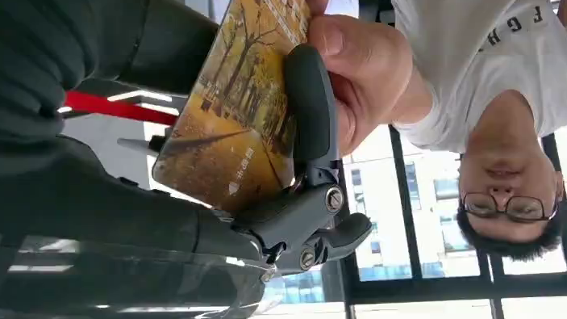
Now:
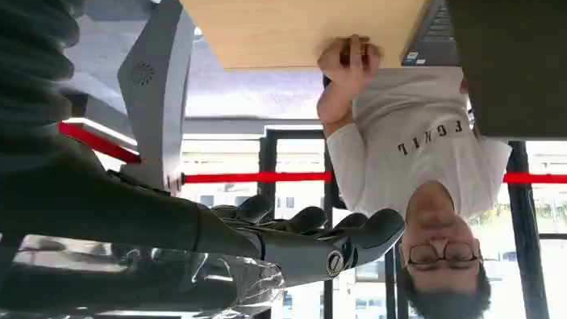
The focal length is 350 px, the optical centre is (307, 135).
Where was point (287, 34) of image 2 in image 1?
out of view
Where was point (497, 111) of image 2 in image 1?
out of view
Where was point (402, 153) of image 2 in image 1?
[465, 54]
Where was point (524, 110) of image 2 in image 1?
out of view
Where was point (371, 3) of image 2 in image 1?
out of view
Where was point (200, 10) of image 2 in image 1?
out of view
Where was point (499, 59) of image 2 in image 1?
out of view
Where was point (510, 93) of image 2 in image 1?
out of view
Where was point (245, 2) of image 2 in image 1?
out of view
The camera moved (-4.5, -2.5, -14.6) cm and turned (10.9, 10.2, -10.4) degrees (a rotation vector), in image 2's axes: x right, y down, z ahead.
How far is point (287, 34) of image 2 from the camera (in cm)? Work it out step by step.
Same point in image 1: out of view, so can't triangulate
Depth by eye ~ 63.0 cm
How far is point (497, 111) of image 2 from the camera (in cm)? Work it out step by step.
Same point in image 1: out of view, so can't triangulate
Depth by eye ~ 36.1 cm
